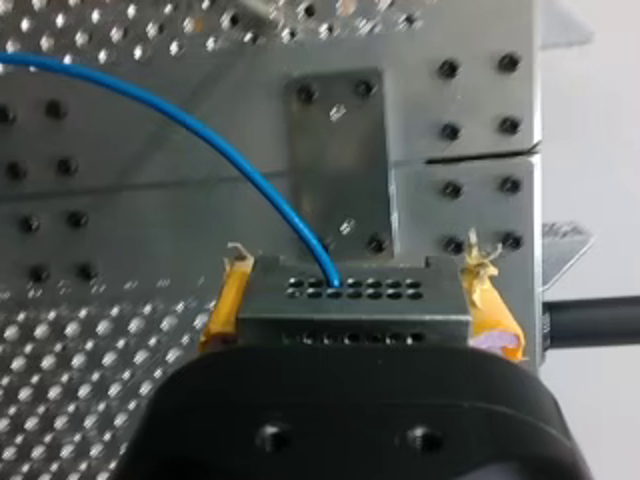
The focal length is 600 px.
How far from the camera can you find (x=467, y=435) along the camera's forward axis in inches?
2.87

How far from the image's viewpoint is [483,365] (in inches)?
3.39

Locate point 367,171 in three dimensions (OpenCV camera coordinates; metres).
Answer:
(0.025, -0.037, 0.322)

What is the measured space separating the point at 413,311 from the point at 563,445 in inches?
1.60

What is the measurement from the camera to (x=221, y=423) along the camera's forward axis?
0.252 feet

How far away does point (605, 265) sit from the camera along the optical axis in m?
0.36

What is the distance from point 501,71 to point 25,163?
0.27 meters

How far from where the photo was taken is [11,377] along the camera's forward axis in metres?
0.39

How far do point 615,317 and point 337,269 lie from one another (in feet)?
0.95

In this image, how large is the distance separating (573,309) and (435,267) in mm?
270

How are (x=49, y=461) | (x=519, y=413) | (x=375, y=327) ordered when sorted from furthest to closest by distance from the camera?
(x=49, y=461) > (x=375, y=327) > (x=519, y=413)

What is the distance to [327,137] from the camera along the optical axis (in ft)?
1.05

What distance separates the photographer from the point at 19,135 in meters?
0.35

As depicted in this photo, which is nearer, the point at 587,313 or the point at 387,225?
the point at 387,225

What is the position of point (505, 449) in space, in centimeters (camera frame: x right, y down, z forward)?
(2.2, 2.5, 7.1)

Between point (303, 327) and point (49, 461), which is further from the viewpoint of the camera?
point (49, 461)

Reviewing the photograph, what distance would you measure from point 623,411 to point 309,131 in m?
0.27

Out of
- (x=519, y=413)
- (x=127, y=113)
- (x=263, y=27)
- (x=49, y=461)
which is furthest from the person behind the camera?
(x=49, y=461)

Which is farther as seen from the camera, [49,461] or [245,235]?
[49,461]

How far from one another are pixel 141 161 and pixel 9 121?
3.03 inches

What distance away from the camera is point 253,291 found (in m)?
0.12

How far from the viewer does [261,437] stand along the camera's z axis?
7.5cm

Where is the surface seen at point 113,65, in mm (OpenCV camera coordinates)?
(-112, -95, 333)
